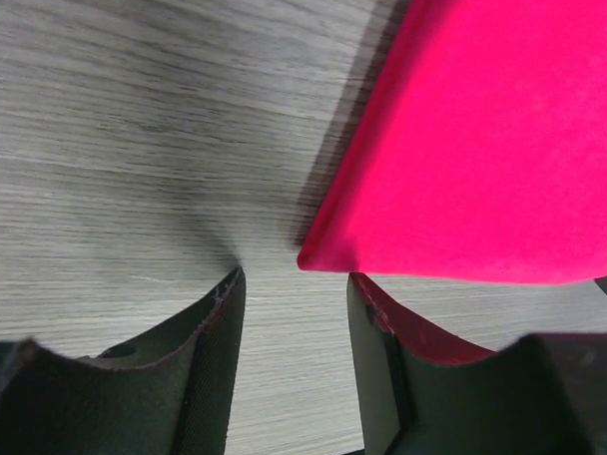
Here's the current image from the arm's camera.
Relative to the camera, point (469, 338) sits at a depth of 26.1 centimeters.
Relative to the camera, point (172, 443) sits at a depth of 6.6 centimeters.
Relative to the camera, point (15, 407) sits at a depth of 3.2 centimeters.
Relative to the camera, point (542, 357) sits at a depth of 3.4 centimeters.
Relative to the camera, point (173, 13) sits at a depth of 9.2 centimeters.
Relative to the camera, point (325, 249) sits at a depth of 14.6 centimeters.
